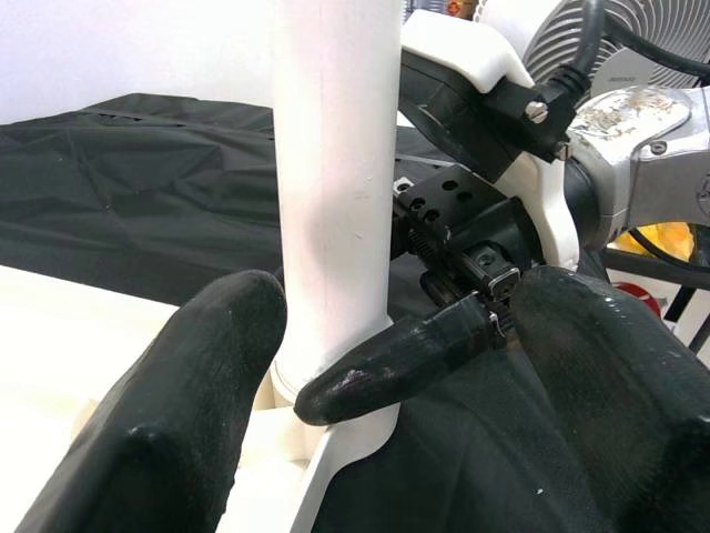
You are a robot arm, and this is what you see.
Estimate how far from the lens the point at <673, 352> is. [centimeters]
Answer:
6 centimeters
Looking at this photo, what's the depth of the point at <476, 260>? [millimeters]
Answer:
157 millimeters
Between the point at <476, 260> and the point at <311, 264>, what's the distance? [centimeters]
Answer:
6 centimeters
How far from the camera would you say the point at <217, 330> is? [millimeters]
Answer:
73 millimeters
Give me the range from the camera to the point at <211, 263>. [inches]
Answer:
12 inches
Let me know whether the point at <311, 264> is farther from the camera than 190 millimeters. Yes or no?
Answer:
no
